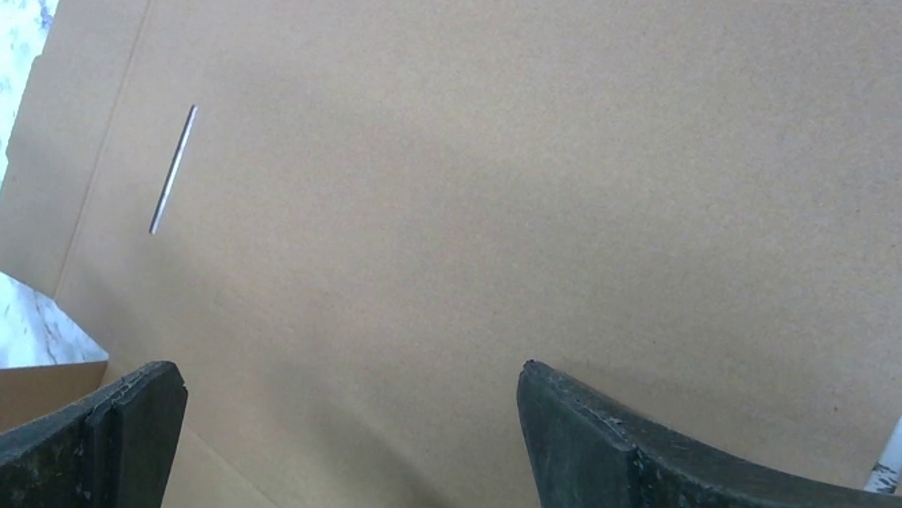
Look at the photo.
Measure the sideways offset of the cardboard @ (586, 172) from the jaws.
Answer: right 6.2 cm
